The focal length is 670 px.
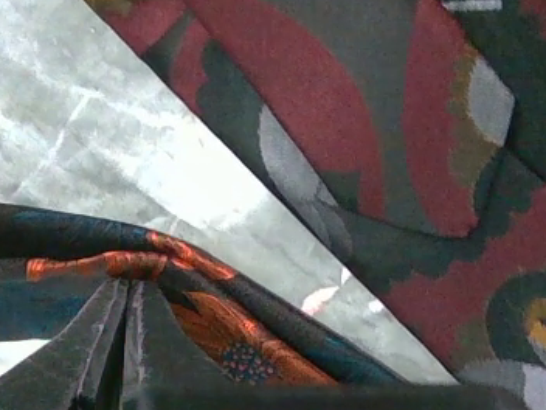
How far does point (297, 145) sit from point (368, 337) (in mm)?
43

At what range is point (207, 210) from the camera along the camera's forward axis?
142 mm

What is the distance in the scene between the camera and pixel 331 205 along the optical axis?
4.94 inches

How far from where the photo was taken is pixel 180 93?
0.424 ft

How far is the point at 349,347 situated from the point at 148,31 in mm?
73

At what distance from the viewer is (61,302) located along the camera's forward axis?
0.14 m

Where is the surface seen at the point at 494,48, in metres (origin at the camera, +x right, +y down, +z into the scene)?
(0.033, -0.024, 0.109)

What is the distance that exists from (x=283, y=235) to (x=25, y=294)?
0.05m

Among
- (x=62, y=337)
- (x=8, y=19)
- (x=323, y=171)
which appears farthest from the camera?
(x=8, y=19)

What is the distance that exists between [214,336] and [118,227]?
30mm

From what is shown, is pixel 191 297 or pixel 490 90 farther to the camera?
pixel 191 297

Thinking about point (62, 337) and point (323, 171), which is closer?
point (62, 337)

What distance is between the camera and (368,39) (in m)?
0.11

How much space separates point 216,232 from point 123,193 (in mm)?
24

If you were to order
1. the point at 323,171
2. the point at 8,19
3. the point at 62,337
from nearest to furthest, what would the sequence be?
the point at 62,337, the point at 323,171, the point at 8,19

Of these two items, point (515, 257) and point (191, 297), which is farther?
point (191, 297)

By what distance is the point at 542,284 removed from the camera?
117 mm

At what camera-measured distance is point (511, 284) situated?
0.12m

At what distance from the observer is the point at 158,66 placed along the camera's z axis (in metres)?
0.13

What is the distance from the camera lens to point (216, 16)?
11.4 cm

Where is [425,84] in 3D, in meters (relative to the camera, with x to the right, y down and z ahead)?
(0.023, -0.018, 0.108)

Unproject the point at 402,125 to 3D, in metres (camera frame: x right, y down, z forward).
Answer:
(0.020, -0.013, 0.112)

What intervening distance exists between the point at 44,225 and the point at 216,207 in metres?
0.04
